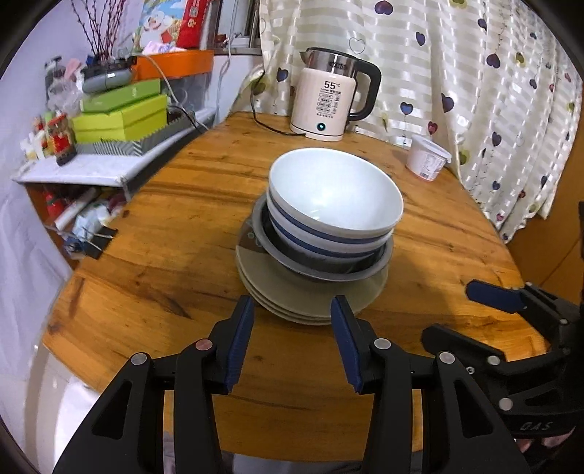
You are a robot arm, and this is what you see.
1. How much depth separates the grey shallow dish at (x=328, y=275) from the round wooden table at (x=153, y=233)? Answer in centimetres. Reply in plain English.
8.1 cm.
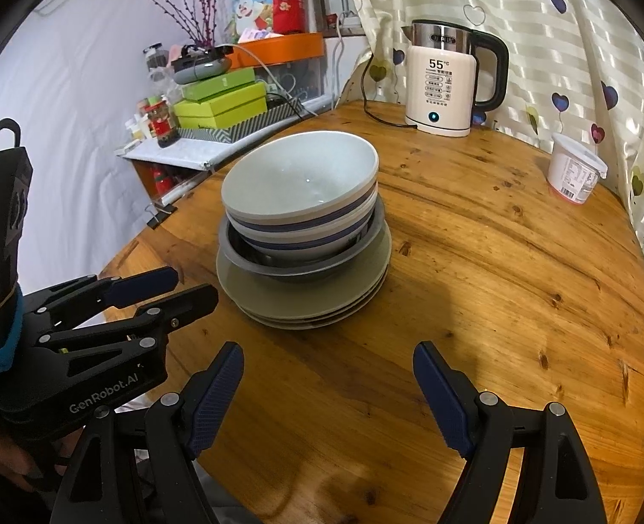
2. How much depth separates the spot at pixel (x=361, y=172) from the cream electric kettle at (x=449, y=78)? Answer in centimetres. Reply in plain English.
17.0 cm.
